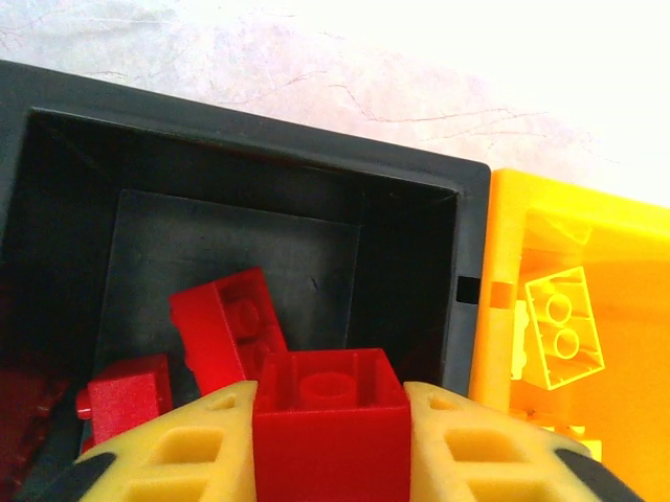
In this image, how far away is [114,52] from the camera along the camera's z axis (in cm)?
16.1

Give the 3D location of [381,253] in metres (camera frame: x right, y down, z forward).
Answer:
(0.020, 0.000, 0.154)

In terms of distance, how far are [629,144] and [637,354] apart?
0.387 ft

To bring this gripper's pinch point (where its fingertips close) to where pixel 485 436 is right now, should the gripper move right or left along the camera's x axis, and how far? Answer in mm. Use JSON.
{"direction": "right", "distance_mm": 25}

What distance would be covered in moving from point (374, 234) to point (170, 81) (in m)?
0.104

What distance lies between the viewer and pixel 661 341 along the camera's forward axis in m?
0.170

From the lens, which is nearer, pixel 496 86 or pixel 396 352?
pixel 396 352

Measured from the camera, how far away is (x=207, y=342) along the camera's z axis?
13.7cm

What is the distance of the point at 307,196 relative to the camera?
0.135 m

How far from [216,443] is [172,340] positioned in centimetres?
9.9

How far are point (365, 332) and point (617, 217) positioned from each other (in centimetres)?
9.1

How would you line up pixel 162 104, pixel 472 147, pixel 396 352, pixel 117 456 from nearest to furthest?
pixel 117 456
pixel 162 104
pixel 396 352
pixel 472 147

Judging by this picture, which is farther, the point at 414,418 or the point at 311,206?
the point at 311,206

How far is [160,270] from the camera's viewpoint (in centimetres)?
16.0

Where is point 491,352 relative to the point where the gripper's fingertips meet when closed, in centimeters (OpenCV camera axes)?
(4.2, -0.9, 1.5)

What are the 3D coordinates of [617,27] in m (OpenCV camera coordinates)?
(0.160, -0.125, 0.225)

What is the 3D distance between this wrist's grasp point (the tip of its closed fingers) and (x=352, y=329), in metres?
0.081

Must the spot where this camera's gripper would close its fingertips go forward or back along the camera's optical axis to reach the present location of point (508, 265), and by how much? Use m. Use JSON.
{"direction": "forward", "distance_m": 0.017}

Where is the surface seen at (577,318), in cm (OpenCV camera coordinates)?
(11.1, 3.0, 18.3)

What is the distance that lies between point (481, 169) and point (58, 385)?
0.138 m

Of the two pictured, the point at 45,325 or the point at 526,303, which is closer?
the point at 45,325

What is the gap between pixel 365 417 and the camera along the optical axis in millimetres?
64

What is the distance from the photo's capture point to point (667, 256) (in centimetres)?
15.2

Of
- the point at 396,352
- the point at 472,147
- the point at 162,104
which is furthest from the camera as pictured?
the point at 472,147

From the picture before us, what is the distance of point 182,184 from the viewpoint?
139 mm

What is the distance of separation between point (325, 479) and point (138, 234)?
126 millimetres

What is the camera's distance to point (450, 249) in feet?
0.357
